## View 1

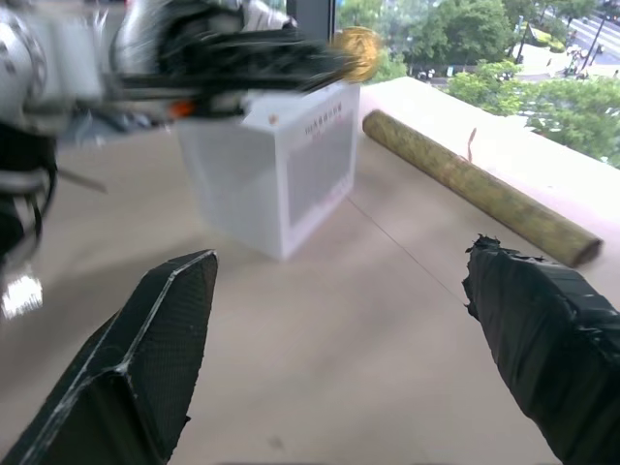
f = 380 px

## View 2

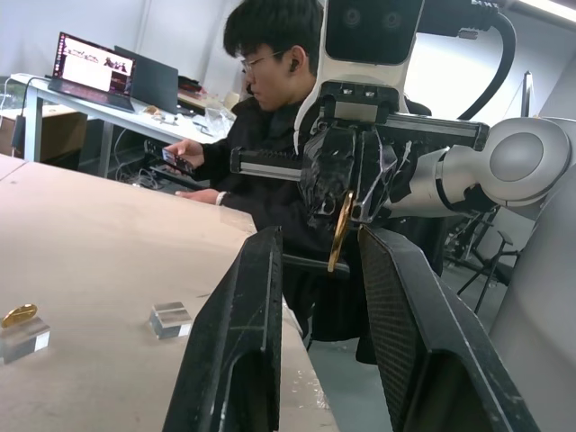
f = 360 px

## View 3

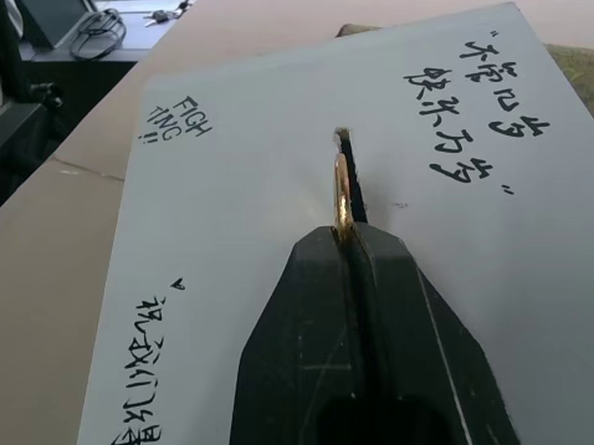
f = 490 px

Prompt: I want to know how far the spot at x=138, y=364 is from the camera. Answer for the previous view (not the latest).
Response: ~11 inches

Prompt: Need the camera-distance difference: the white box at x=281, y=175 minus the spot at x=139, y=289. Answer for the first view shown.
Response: ~10 inches

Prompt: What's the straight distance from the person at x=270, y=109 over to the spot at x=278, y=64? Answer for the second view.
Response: ~4 inches

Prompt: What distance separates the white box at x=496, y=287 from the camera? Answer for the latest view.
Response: ~4 inches

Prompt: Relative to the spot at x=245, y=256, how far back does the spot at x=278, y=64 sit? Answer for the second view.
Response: ~30 inches

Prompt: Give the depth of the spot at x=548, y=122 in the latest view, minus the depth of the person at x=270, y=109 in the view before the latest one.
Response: -30 inches

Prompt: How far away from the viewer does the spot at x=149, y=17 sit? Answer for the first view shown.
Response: ~8 inches

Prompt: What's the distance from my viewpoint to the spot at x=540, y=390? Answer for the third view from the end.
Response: ~3 inches

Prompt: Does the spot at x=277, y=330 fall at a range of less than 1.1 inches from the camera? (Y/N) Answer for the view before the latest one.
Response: N

